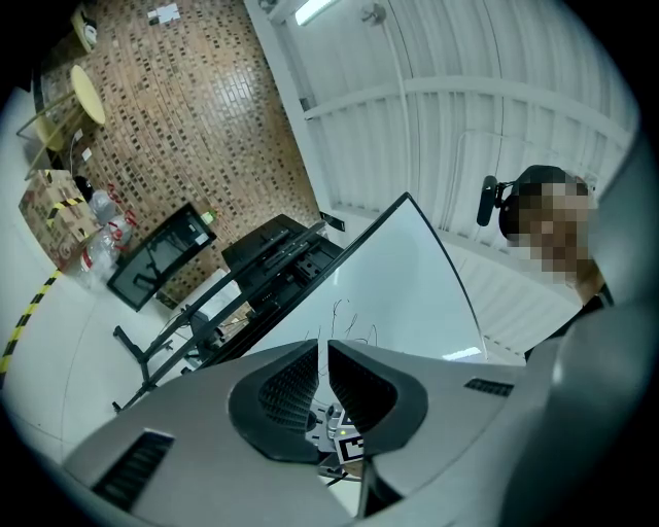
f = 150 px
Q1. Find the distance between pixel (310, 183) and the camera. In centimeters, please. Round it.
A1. 206 cm

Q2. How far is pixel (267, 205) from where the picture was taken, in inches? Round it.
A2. 69 in

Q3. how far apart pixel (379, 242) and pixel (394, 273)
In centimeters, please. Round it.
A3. 10 cm

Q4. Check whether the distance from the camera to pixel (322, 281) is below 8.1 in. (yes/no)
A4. No

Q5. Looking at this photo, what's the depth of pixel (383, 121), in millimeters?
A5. 1220 mm

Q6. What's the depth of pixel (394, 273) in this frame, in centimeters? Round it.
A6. 41 cm

